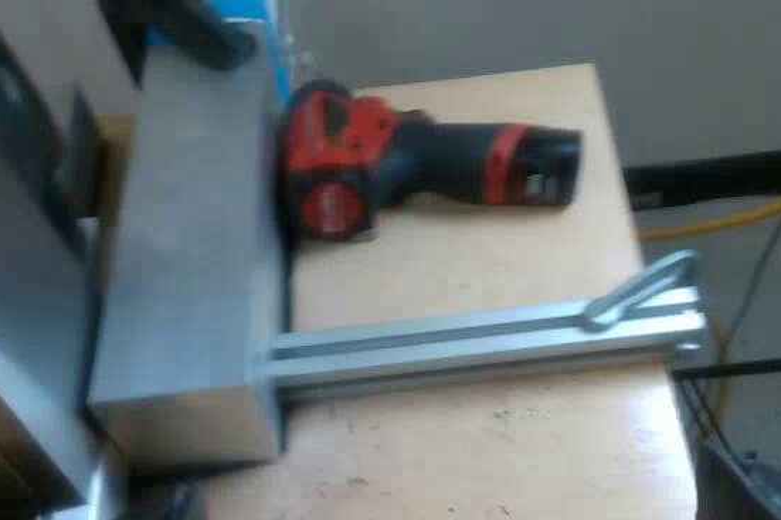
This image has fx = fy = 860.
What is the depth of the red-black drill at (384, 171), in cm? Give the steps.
True size ~ 18.0 cm
Edge pixels: (280, 150), (551, 205)
Size in the image = sqrt((551 - 280)**2 + (205 - 150)**2) = 277 px
Depth = focal length * true size / size in the image = 860 * 18.0 / 277 = 55.9 cm
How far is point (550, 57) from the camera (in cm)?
124.8
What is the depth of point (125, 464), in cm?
45.7
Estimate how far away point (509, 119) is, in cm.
63.2
